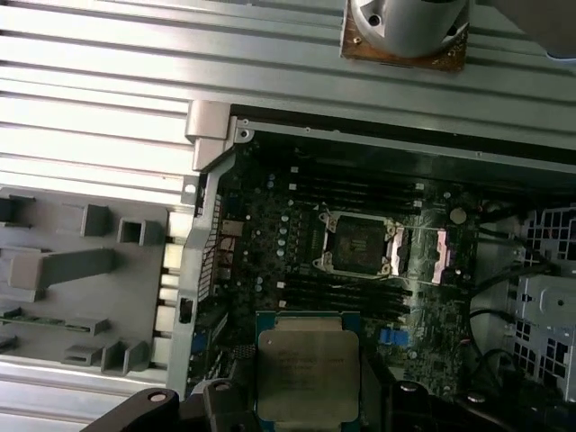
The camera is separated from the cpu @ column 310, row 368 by 5.8 in.
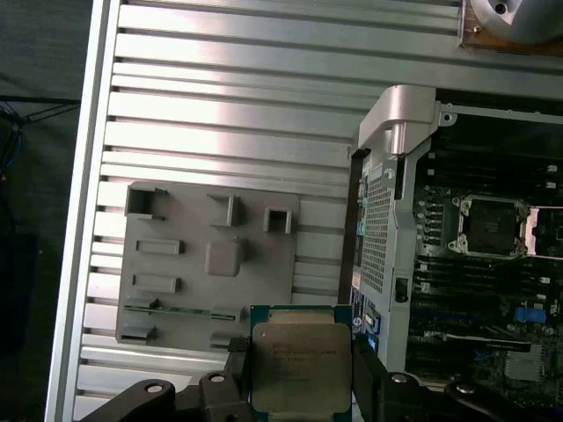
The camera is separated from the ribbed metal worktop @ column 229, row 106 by 18.1 in.
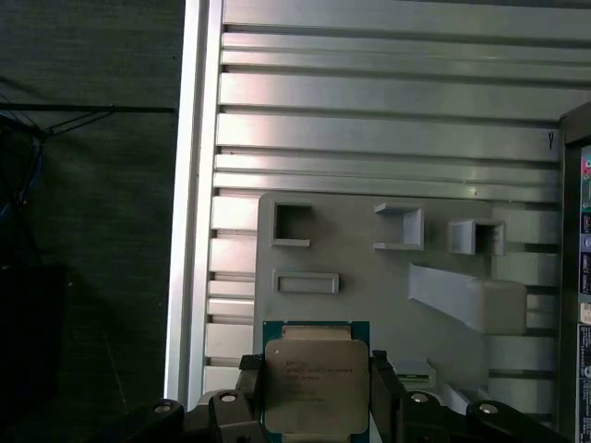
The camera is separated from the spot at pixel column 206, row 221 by 13.7 in.
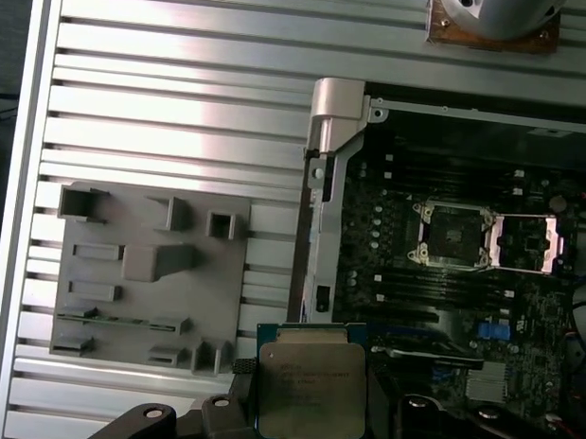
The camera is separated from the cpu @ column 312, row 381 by 5.8 in.
